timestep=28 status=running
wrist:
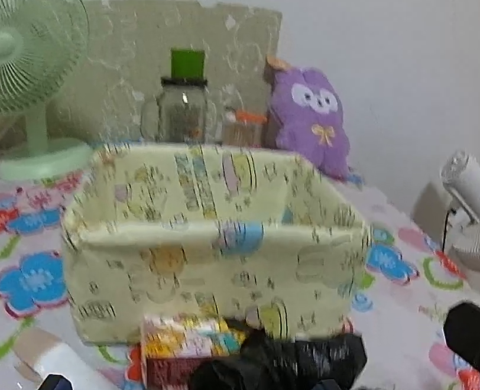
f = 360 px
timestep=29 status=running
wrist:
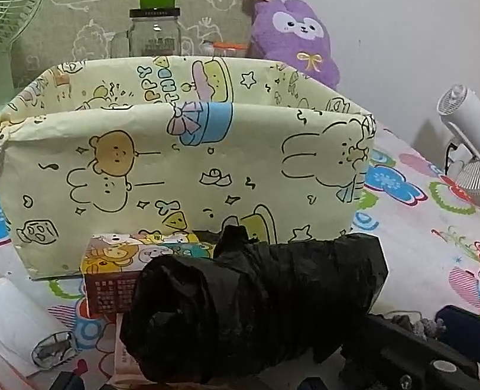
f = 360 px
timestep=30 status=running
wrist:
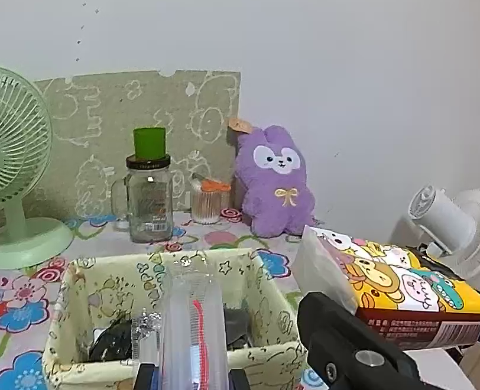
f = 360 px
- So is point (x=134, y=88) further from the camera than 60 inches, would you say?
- no
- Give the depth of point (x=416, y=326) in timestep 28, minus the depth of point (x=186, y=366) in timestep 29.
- 8.0 inches
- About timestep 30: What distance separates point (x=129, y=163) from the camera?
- 22.0 inches
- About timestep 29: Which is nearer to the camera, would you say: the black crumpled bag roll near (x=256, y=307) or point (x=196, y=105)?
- the black crumpled bag roll near (x=256, y=307)
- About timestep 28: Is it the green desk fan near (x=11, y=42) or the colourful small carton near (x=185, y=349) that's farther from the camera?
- the green desk fan
